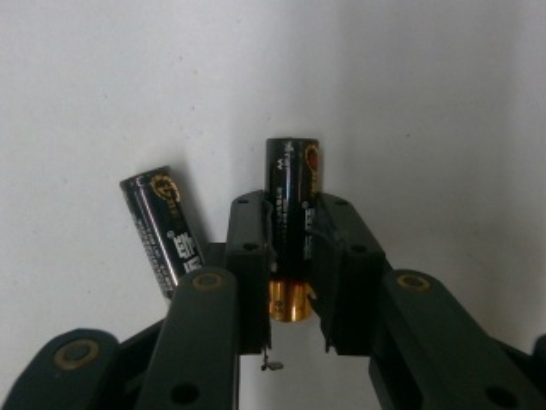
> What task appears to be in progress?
Picking up a battery
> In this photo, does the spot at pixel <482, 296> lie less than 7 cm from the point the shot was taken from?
no
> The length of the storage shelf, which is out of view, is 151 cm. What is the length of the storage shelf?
The storage shelf is stated to be 151 cm long.
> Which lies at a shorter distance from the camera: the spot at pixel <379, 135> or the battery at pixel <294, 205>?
the battery at pixel <294, 205>
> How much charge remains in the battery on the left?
The remaining charge of that battery cannot be determined from the photo.
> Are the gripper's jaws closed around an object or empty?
The gripper's jaws are closed around an object.
